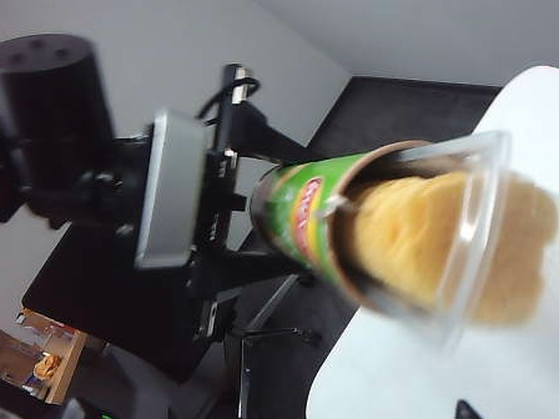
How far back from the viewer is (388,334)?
22.91 inches

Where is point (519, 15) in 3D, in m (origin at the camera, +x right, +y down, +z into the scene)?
(0.549, -0.444, 1.252)

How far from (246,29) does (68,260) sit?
1356mm

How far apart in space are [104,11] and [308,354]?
1.618 m

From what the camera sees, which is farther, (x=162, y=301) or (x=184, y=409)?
(x=184, y=409)

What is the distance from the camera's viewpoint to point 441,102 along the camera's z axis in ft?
6.769

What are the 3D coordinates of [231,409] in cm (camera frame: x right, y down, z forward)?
(-17.8, 75.4, 219.9)

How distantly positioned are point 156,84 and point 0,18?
634 millimetres

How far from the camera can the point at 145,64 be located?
249.5 cm

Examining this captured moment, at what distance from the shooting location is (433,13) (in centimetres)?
153.4

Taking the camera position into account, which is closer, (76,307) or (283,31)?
(76,307)

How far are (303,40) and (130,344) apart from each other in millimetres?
1567

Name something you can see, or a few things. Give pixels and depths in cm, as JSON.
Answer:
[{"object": "dark floor", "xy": [287, 358], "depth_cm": 209.9}, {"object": "cardboard box", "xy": [33, 353], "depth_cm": 218.3}]

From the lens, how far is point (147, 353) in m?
1.880

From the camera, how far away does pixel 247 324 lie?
2.484 m

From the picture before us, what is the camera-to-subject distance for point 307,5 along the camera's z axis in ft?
6.974

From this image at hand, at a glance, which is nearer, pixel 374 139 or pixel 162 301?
pixel 162 301

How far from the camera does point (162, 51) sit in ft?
8.208
